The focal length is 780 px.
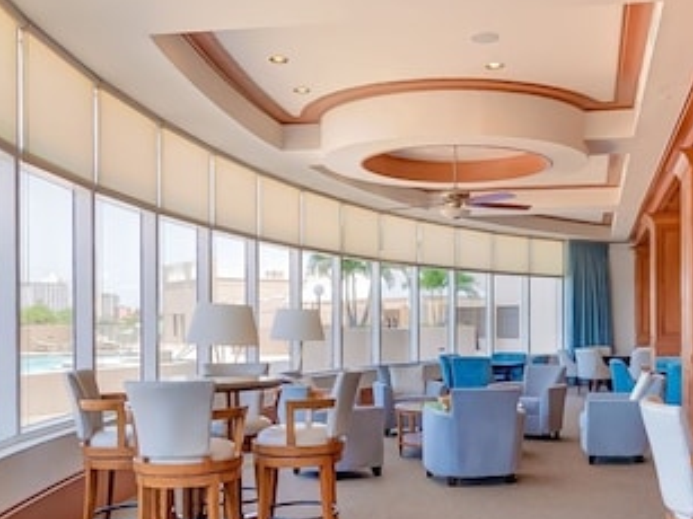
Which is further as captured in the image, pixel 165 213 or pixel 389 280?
pixel 389 280

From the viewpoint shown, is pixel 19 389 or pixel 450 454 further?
pixel 450 454

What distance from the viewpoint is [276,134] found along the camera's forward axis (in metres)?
7.41

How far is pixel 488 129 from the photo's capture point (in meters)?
6.33

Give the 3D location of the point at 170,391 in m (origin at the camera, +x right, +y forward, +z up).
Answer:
(-0.83, 3.84, -0.64)

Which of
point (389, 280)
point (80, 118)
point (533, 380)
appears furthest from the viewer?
point (389, 280)

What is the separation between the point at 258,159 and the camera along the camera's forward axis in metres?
7.81

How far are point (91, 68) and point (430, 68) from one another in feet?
7.74

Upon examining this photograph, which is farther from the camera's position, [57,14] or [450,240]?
[450,240]

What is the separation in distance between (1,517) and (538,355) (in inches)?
449

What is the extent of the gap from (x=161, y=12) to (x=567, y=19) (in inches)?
94.8

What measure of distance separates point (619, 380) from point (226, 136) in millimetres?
5406

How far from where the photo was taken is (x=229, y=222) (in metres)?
7.80

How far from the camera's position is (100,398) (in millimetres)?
4627

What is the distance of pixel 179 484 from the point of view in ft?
12.9

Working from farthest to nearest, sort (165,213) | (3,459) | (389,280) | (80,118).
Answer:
(389,280), (165,213), (80,118), (3,459)

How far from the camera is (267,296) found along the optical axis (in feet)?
28.3

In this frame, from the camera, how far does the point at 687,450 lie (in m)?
2.38

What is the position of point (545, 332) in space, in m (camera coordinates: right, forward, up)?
(3.87, 14.68, -1.42)

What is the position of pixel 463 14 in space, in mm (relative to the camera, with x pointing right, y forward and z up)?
(641, 4215, 1302)

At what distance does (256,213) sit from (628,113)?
3876 millimetres

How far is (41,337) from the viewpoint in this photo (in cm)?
502

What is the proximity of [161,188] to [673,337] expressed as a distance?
5.96 metres
